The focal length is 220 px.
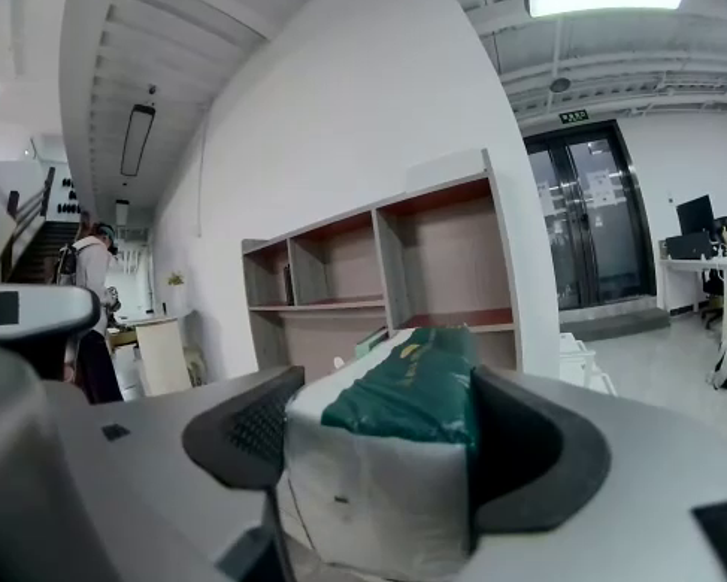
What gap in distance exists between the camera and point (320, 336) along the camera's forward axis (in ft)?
2.661

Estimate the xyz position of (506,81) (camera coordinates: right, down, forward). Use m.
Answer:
(1.302, -1.915, 1.302)

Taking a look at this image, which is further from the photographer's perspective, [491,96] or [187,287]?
[187,287]

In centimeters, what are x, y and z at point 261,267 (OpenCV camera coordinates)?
(-41.1, -8.6, 87.8)

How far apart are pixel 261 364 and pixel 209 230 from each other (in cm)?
105.6

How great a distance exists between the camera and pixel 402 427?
0.068 meters

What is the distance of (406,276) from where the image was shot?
0.566m

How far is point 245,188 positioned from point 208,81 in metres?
1.413

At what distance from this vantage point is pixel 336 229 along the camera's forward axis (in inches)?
24.35

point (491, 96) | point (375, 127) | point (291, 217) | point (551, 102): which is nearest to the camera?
point (491, 96)

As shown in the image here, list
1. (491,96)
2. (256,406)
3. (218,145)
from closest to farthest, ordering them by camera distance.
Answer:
(256,406), (491,96), (218,145)

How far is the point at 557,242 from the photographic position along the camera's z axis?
2319 mm

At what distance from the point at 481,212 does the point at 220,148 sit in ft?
5.553

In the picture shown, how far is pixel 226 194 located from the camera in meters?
1.182

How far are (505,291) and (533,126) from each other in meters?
3.075

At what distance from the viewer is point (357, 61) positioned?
580mm

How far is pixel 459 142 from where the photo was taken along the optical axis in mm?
454

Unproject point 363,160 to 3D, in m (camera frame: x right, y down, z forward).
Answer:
(-0.006, -0.398, 0.620)

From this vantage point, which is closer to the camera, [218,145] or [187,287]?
[218,145]

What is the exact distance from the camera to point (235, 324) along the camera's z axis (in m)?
1.222

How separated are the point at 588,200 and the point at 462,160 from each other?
3.183 m

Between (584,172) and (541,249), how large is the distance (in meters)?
3.256
